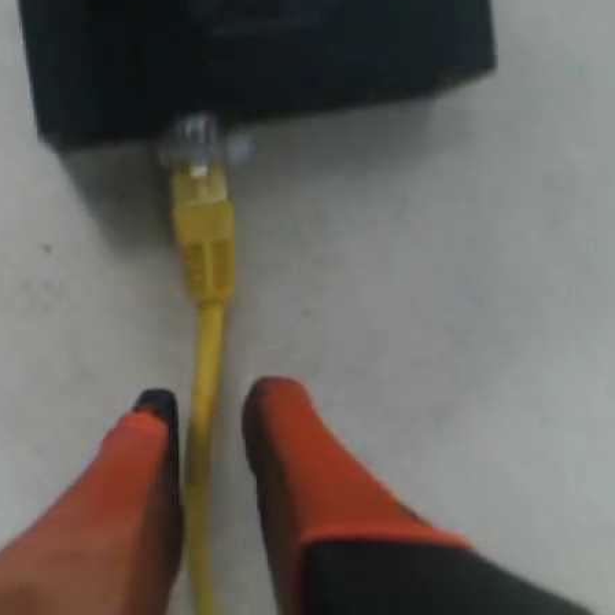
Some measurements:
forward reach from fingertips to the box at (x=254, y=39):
2.6 cm
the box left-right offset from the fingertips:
Right by 0.7 cm
